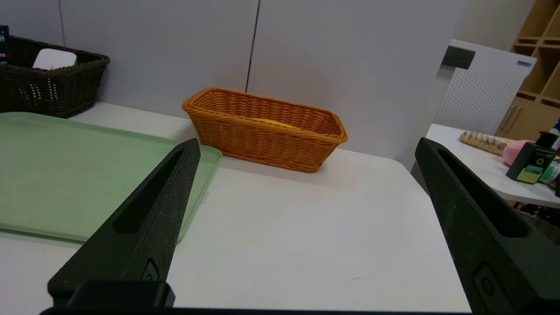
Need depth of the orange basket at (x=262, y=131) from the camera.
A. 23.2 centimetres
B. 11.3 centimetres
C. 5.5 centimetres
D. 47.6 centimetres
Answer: D. 47.6 centimetres
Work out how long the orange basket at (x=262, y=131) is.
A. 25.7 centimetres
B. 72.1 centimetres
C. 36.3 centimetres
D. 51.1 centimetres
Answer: A. 25.7 centimetres
